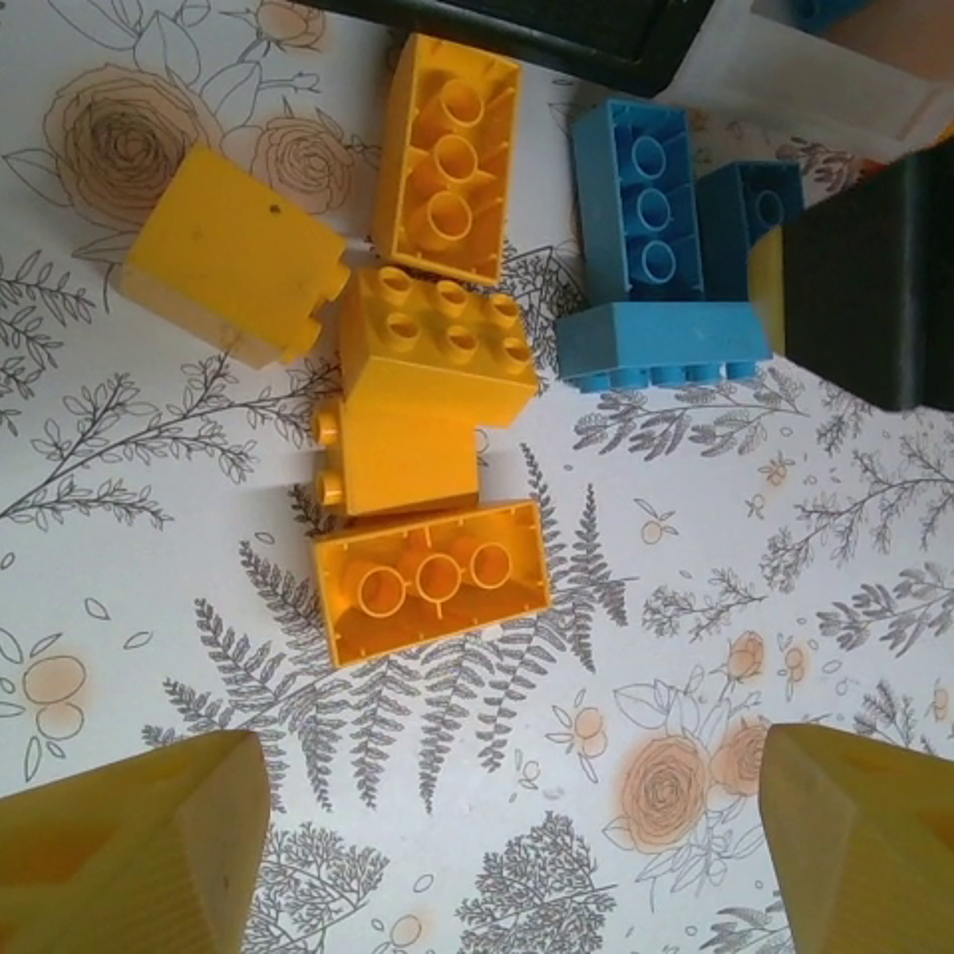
Which way to the floral table cover at (851,599) from the tool tip, left or right?
Answer:
right
Tool tip moves 8 cm along its heading. Still short of the floral table cover at (851,599) afterwards? Return a boolean.
Answer:
true
